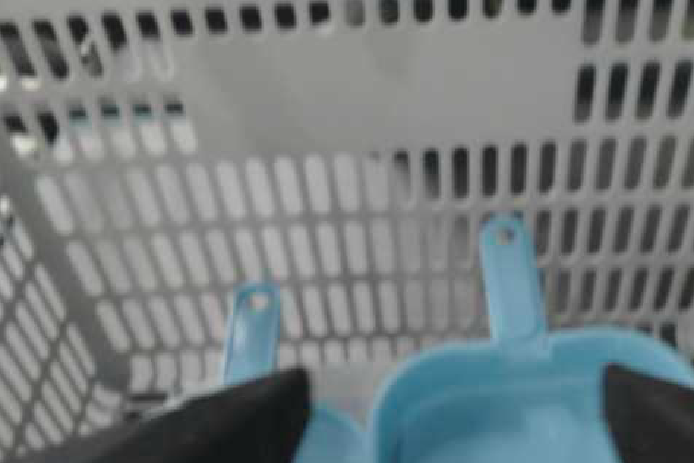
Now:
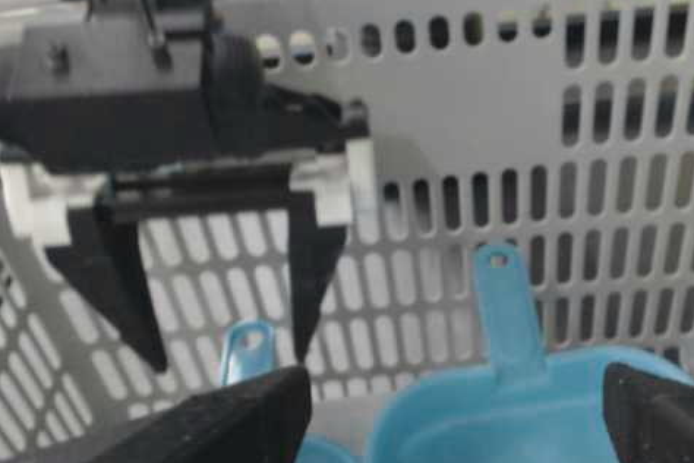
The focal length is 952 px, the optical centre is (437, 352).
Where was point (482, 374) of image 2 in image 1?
[484, 348]
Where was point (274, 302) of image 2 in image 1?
[280, 262]
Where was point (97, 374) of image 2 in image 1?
[101, 326]
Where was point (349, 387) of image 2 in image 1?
[349, 348]
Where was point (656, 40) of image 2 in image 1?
[674, 20]
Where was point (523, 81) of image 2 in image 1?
[539, 56]
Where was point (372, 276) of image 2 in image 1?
[378, 241]
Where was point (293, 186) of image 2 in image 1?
moved
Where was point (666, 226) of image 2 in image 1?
[672, 207]
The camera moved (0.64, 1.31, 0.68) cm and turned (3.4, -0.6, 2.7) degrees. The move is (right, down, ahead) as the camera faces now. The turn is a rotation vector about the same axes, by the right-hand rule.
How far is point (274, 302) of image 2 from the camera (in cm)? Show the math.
Same point in image 1: (280, 262)
Lens distortion: small
Corrected for the turn = (280, 262) rotated by (-3.4, 0.6, -2.7) degrees = (288, 326)
Shift in y = 326 - 302 = 24 px
Pixels from centre = 326 - 352 = -26 px
Depth = (focal length * move down - pixels from centre * move ahead) / shift = (952 * 1.31 - (-26) * 0.68) / 24 = (1247.12 - (-17.68)) / 24 = 1264.8 / 24 = 52.7 cm
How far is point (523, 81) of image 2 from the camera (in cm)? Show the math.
Same point in image 1: (539, 56)
Lens distortion: small
Corrected for the turn = (539, 56) rotated by (-3.4, 0.6, -2.7) degrees = (535, 112)
Shift in y = 112 - 81 = 31 px
Pixels from centre = 112 - 352 = -240 px
Depth = (focal length * move down - pixels from centre * move ahead) / shift = (952 * 1.31 - (-240) * 0.68) / 31 = (1247.12 - (-163.2)) / 31 = 1410.32 / 31 = 45.5 cm
